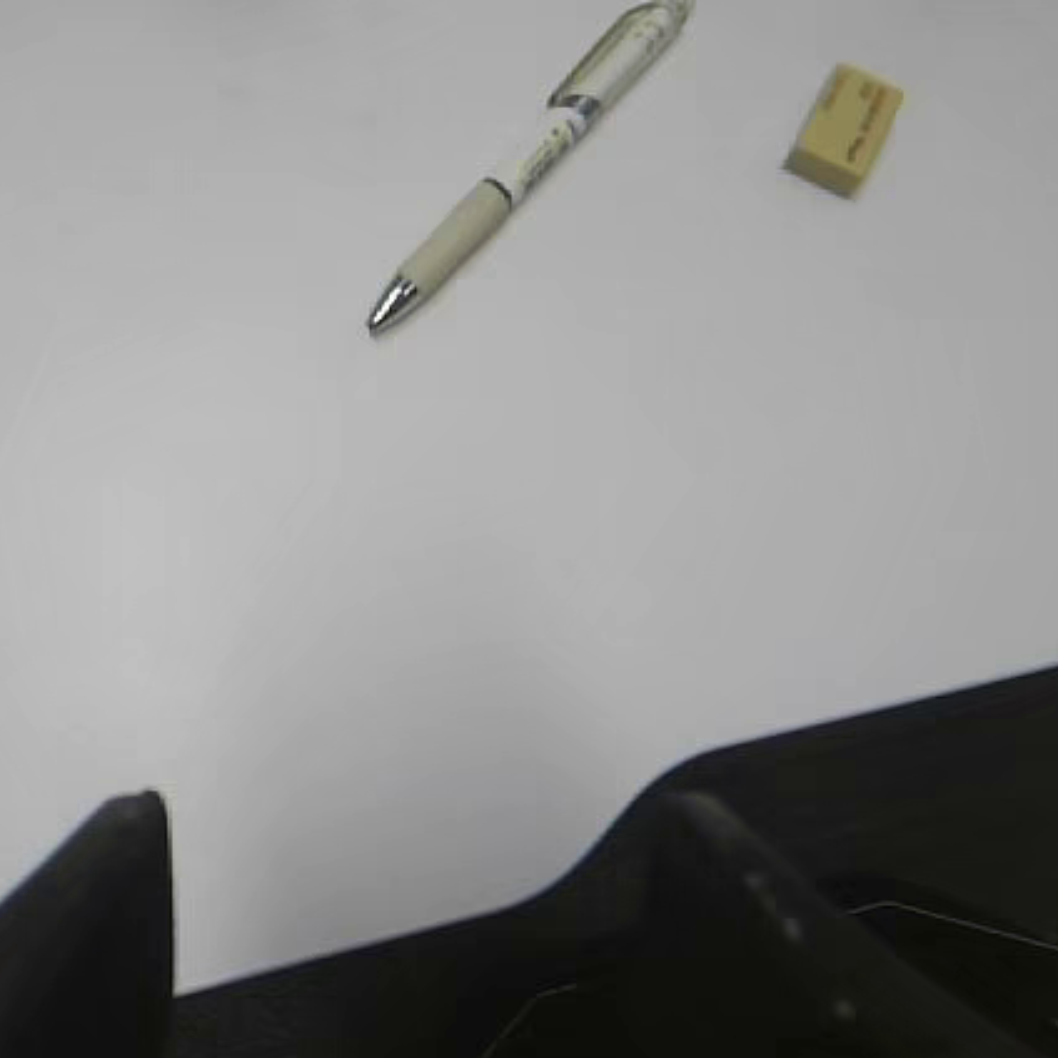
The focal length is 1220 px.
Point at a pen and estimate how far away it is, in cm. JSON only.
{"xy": [572, 111], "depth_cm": 34.8}
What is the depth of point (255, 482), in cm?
32.3
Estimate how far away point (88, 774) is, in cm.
30.1
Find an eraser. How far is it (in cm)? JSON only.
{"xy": [852, 118], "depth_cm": 34.7}
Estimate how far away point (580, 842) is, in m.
0.301
